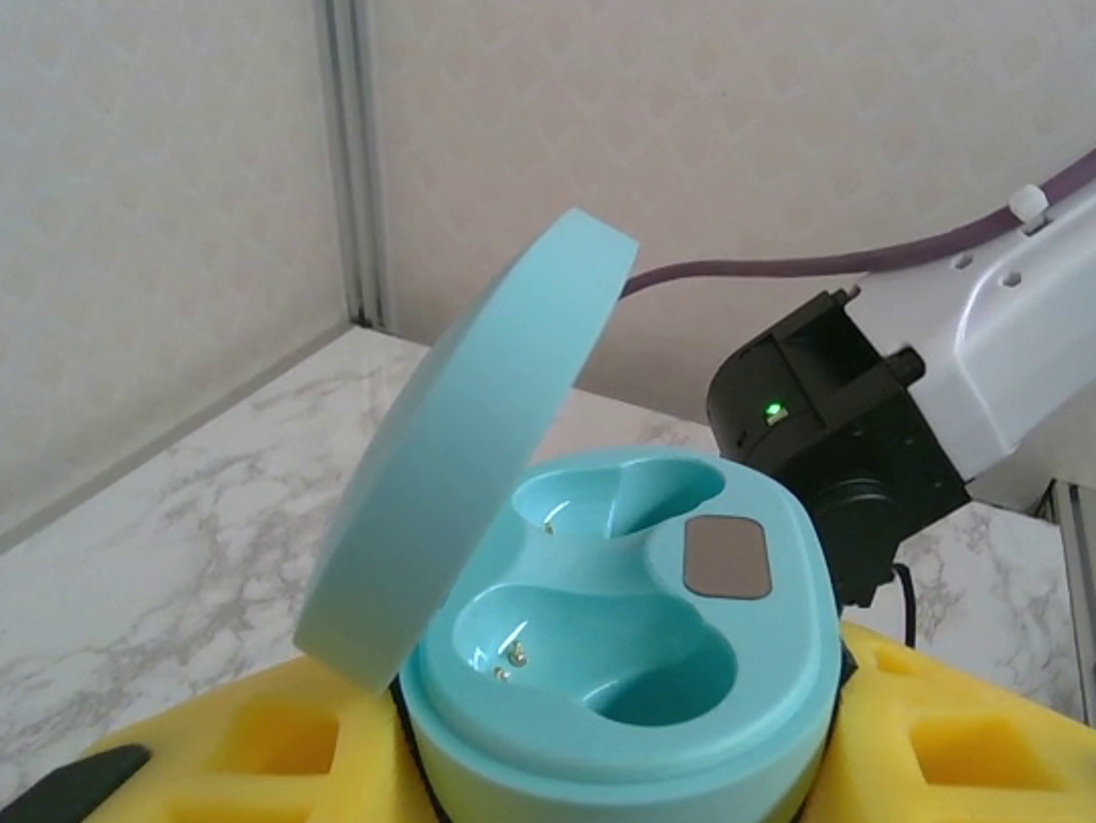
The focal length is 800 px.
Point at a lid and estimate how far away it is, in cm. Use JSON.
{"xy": [460, 434], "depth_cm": 6.3}
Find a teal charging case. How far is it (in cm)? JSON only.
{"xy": [604, 627], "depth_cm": 8.7}
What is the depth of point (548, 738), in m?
0.07
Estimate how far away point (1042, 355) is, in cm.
23.9
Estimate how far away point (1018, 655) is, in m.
0.54
